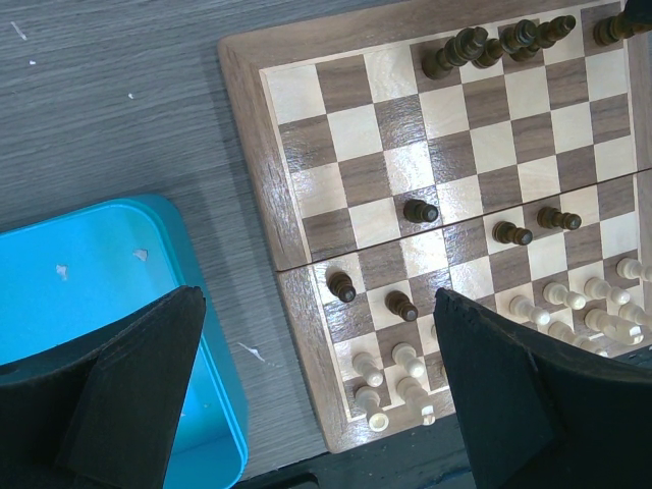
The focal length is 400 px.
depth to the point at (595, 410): 63 mm.
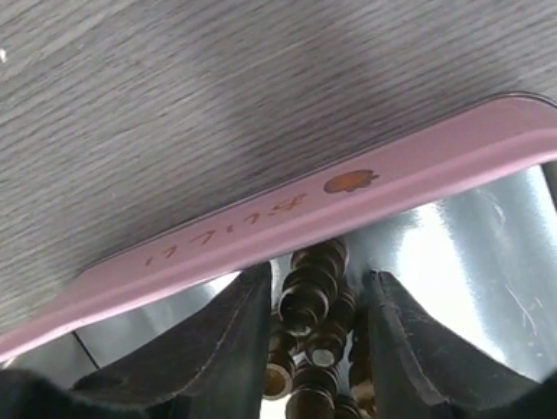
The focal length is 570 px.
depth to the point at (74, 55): 178 mm.
